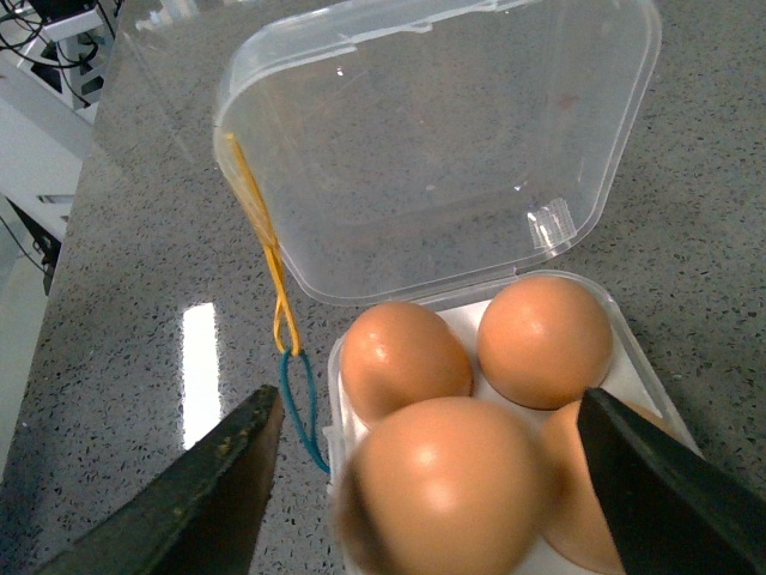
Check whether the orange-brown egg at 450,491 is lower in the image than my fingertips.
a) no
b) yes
b)
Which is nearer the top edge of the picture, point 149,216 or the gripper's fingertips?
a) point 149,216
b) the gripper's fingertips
a)
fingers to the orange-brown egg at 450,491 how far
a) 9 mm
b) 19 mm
b)
